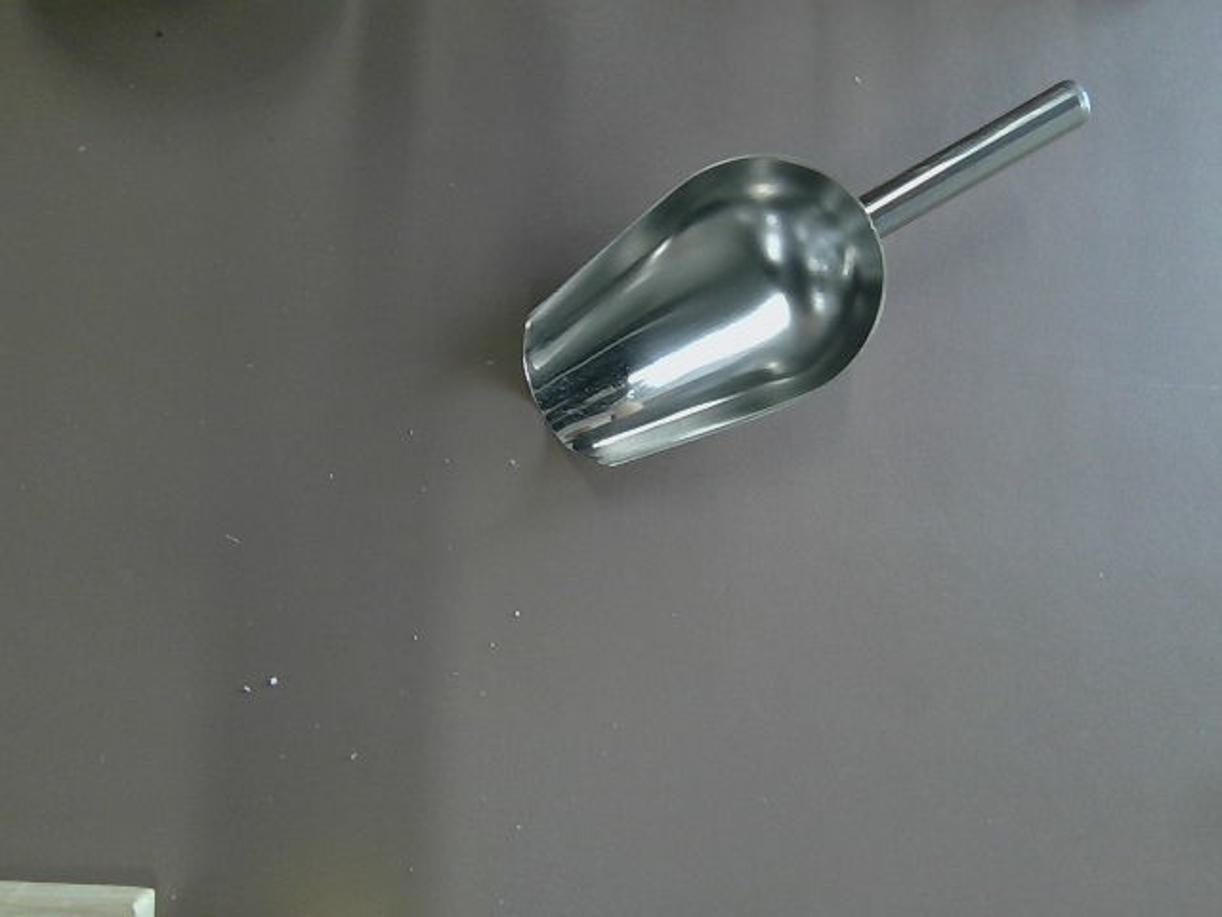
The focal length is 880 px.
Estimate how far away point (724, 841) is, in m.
0.367
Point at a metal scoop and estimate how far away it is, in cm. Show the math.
Location: (736, 297)
Edge pixels: (533, 392), (1087, 115)
Apparent size = √((1087 - 533)² + (392 - 115)²) = 619 px
Physical size ≈ 23.8 cm
Distance from the camera = focal length × physical size / apparent size = 880 × 23.8 / 619 = 33.8 cm
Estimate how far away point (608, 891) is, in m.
0.363
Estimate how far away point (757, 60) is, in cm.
38.6
